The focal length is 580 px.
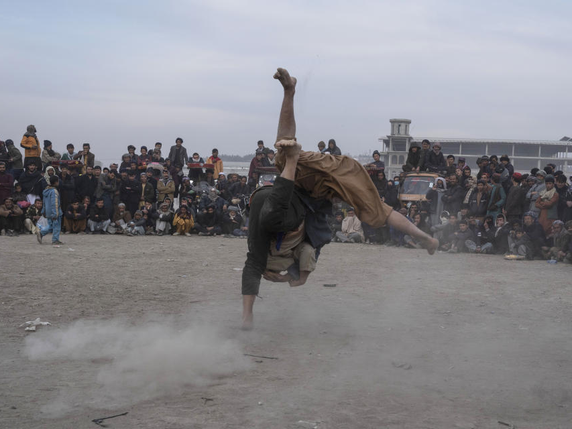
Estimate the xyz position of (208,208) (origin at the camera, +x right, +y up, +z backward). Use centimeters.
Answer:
(-210, 17, -1572)

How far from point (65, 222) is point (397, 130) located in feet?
75.6

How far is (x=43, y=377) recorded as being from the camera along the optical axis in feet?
12.4

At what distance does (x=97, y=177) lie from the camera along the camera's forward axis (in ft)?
51.9

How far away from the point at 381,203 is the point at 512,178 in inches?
375

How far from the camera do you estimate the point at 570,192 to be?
12.6 metres

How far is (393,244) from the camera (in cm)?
1400

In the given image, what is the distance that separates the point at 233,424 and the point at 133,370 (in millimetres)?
1075

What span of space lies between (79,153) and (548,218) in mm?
12235

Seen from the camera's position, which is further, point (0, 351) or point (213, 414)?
point (0, 351)

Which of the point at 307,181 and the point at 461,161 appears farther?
the point at 461,161

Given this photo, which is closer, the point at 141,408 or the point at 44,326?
the point at 141,408

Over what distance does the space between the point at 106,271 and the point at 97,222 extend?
24.2ft

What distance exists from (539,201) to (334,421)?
1020 cm

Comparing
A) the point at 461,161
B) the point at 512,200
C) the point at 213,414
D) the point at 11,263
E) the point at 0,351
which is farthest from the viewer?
the point at 461,161

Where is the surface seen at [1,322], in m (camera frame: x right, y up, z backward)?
(-2.52, -0.95, -5.18)

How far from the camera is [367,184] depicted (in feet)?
15.4

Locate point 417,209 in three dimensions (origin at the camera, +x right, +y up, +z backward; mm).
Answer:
(3132, 120, -13725)

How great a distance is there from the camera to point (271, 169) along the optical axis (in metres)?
15.5

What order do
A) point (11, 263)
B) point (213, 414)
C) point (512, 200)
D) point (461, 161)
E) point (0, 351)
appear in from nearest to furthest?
point (213, 414) → point (0, 351) → point (11, 263) → point (512, 200) → point (461, 161)

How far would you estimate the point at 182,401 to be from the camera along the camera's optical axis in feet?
11.0

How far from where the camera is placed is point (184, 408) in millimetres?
3261

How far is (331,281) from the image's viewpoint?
7.90m
